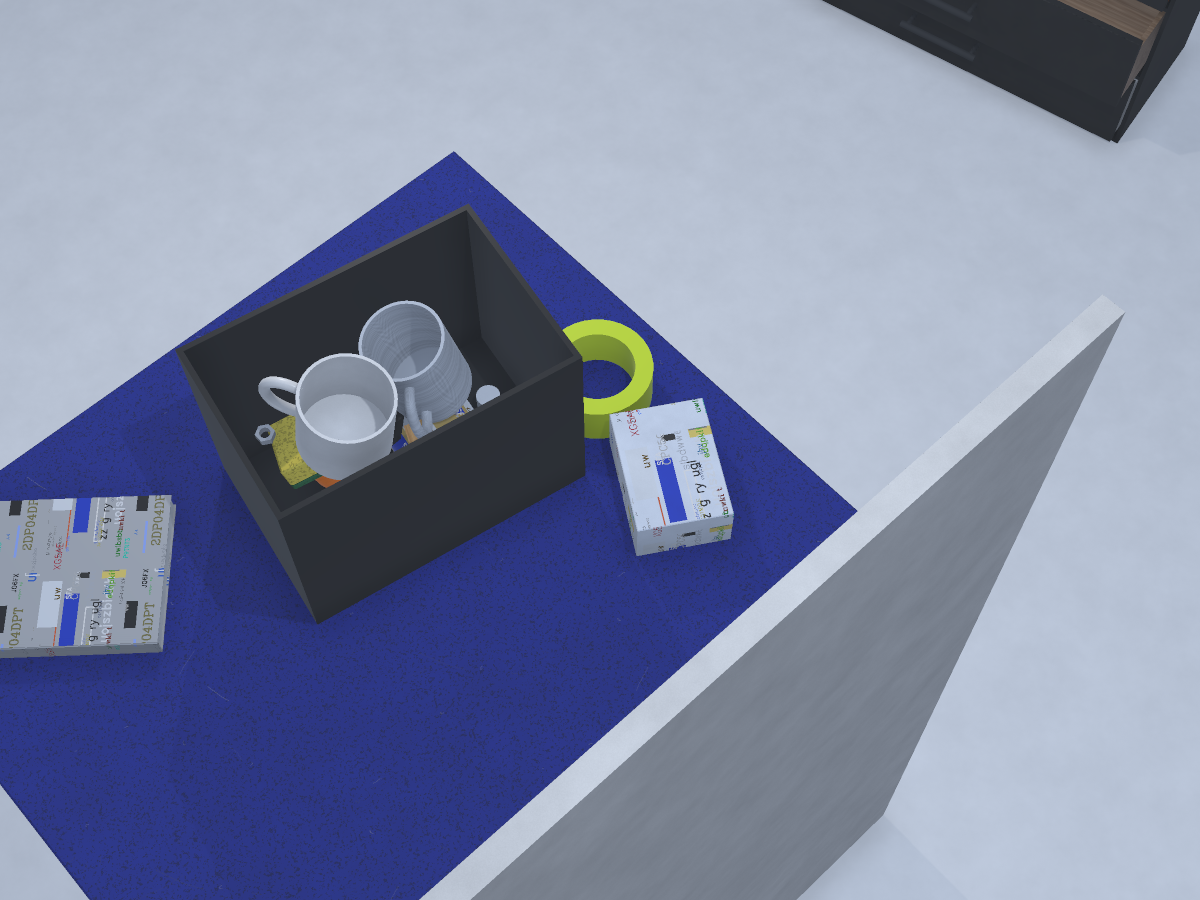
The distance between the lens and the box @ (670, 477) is 1.61 m.
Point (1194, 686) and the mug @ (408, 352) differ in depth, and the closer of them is the mug @ (408, 352).
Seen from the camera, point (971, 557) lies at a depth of 1.38 m.
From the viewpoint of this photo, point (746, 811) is 1.43 m away.
